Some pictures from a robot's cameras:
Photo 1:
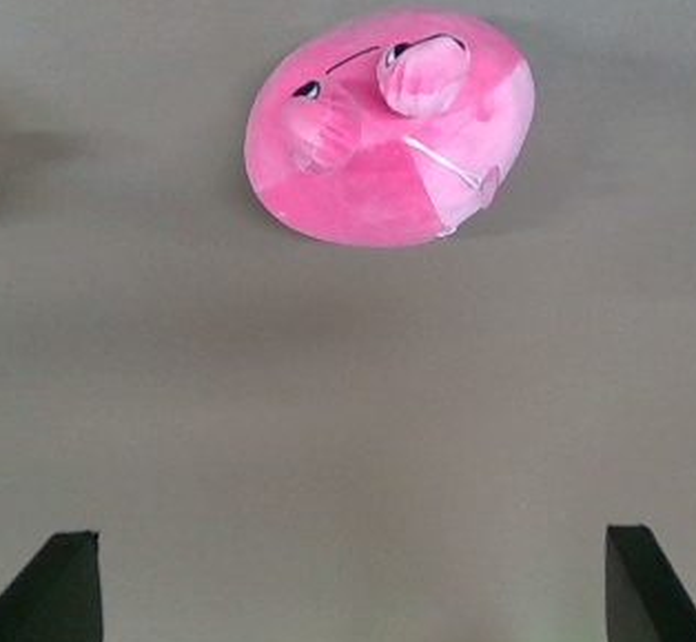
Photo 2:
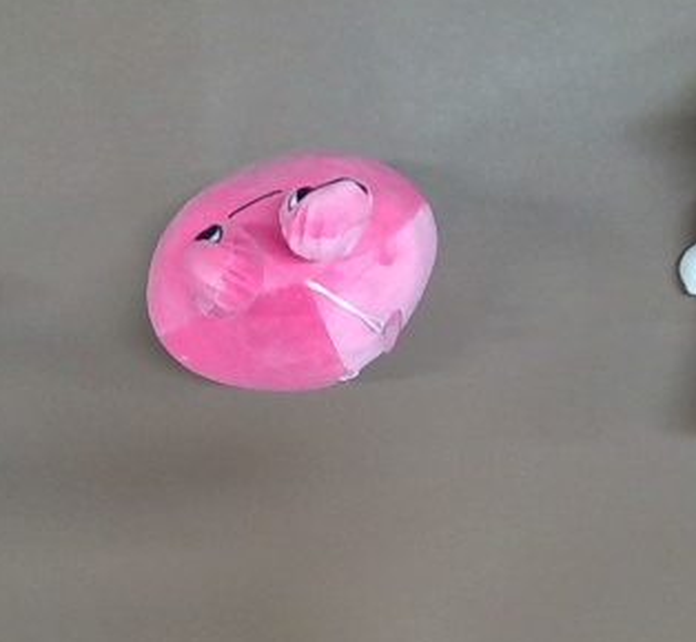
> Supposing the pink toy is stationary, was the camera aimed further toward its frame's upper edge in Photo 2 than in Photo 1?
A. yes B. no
A. yes
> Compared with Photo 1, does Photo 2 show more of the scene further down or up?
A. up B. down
A. up
